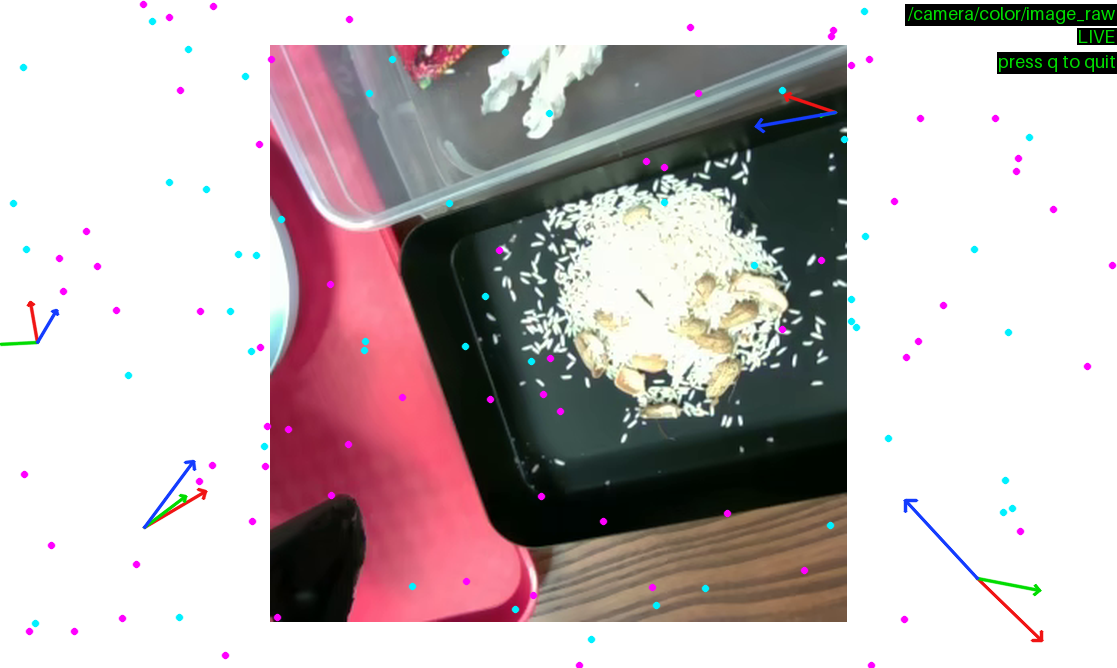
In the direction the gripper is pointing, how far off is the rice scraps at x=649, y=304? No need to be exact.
191 millimetres

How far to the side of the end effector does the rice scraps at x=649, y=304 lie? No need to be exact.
right: 19 millimetres

